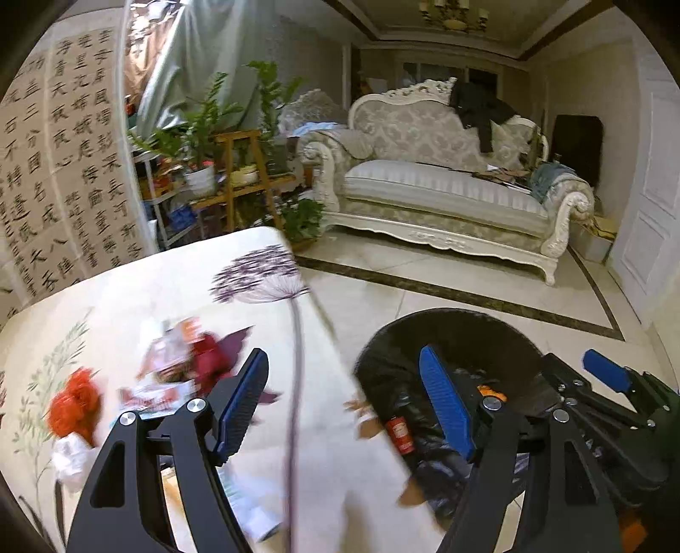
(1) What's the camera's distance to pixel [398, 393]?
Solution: 1.0 feet
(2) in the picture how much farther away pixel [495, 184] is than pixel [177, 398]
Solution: 3.6 feet
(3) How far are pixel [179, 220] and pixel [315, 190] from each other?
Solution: 2.9 feet
